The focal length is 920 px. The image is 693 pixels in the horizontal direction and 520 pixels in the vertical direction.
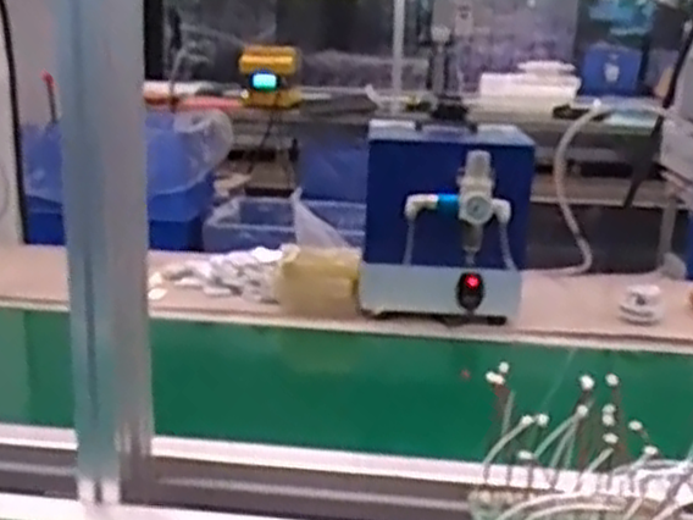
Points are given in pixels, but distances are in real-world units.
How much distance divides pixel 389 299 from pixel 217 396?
0.306 metres

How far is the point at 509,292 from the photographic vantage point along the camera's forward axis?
138.7 cm

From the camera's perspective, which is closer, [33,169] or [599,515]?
[599,515]

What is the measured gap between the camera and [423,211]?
132.5 cm

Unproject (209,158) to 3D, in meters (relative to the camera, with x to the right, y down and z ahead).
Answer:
(-0.417, -0.309, 2.784)

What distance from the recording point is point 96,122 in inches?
31.90

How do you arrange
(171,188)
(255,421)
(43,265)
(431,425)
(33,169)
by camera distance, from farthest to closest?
1. (171,188)
2. (33,169)
3. (43,265)
4. (431,425)
5. (255,421)

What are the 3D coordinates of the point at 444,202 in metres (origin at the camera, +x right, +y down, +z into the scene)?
(0.139, -0.082, 1.308)

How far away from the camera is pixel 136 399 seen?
3.068 feet

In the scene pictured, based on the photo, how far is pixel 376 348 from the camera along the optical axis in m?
1.388

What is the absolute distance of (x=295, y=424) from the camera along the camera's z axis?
4.271ft

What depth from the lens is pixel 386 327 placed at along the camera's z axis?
1376 mm

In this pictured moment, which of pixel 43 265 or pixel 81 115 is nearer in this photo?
pixel 81 115

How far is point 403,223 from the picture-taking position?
135.4 cm

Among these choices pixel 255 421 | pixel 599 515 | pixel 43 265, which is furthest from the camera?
pixel 43 265

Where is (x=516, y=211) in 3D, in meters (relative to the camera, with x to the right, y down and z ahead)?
(0.242, -0.069, 1.317)

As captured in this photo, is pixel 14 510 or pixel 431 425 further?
pixel 431 425

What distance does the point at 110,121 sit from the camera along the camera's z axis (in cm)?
80.2

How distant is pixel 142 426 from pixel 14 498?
141mm

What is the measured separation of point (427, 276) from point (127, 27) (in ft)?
2.113

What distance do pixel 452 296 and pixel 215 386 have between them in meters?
0.372

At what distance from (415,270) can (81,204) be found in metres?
0.626

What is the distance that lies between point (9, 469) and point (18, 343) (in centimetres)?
75.9
